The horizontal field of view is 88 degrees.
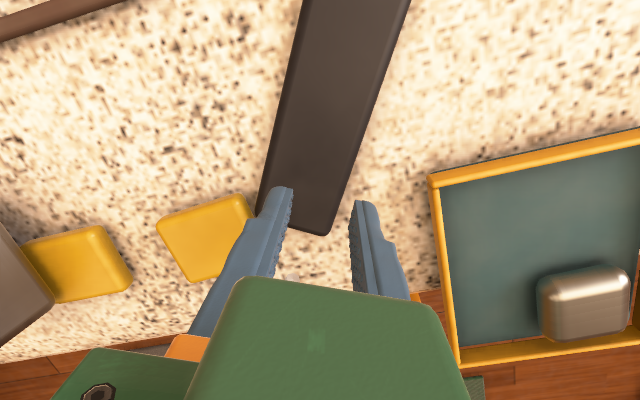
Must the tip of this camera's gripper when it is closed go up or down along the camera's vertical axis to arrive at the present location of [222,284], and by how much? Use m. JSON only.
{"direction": "down", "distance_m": 0.019}

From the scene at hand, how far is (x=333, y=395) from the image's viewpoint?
0.034m

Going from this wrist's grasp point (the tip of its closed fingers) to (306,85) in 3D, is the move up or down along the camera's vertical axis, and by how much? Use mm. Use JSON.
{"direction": "up", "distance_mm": 63}

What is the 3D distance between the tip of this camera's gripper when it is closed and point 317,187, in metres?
0.026

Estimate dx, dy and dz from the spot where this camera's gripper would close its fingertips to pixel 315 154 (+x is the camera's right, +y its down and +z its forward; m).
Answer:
(-0.003, -0.030, 0.015)

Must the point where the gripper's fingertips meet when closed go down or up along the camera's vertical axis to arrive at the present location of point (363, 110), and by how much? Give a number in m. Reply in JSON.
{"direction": "up", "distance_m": 0.051}

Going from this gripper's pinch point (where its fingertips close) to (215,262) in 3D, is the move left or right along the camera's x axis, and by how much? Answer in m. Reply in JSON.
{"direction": "left", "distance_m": 0.068}

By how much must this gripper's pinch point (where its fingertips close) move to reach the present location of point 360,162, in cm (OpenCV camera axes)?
(2.3, -2.7, 2.8)

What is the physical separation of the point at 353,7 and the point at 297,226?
0.121m

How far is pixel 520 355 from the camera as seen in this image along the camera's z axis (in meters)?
0.224

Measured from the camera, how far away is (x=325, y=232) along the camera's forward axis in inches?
8.05

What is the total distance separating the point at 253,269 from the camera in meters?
0.101

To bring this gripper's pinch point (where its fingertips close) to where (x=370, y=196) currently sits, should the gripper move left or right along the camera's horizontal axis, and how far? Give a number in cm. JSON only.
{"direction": "right", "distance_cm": 3.1}

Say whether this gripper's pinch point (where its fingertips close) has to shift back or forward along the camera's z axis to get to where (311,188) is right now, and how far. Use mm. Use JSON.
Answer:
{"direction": "forward", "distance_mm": 24}

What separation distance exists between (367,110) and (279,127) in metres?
0.048

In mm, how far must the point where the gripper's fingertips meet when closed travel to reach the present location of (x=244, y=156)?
63

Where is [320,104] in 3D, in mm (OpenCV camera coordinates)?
(0, -50, 173)

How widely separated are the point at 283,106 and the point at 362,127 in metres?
0.043

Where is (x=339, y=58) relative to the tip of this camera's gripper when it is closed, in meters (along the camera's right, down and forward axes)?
(0.009, -0.074, -0.005)

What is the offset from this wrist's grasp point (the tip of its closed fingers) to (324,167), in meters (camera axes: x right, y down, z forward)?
(0.002, -0.023, 0.018)
